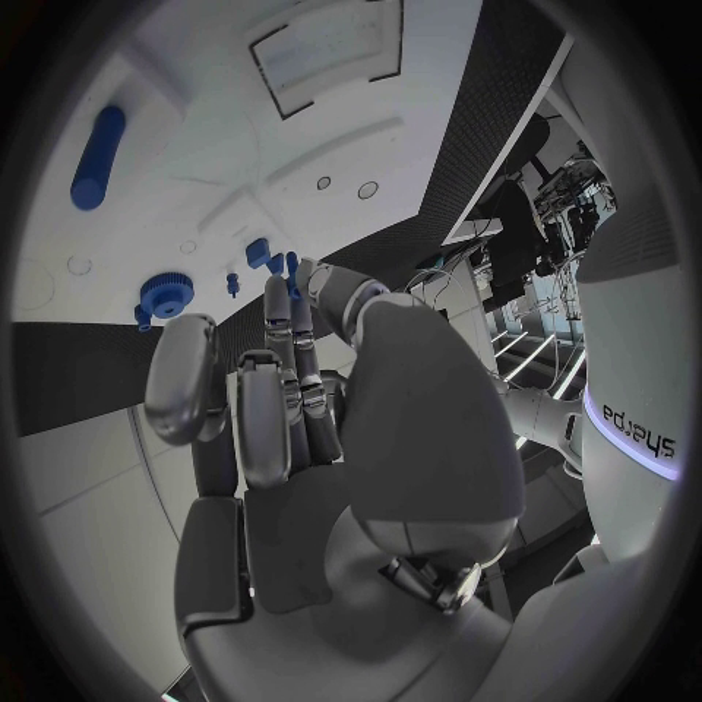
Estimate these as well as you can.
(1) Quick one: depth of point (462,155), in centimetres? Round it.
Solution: 16 cm.
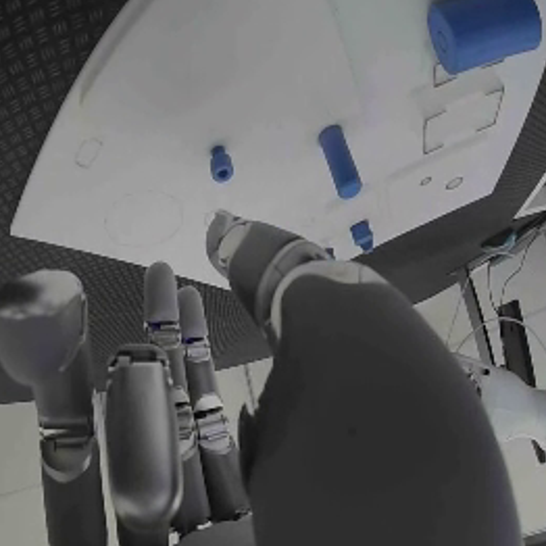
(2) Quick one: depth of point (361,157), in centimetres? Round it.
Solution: 23 cm.
